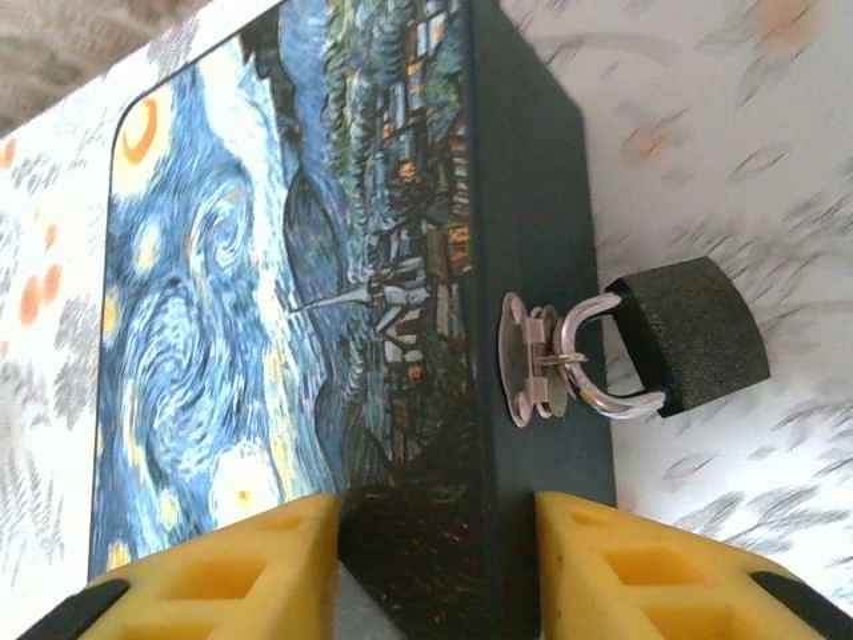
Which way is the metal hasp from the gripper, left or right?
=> Right
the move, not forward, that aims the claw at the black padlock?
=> Right: 5.5 cm, up: 2.2 cm
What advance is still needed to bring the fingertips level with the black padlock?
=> 2.9 cm
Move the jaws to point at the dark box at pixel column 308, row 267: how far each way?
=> Left: 2.5 cm, up: 3.7 cm
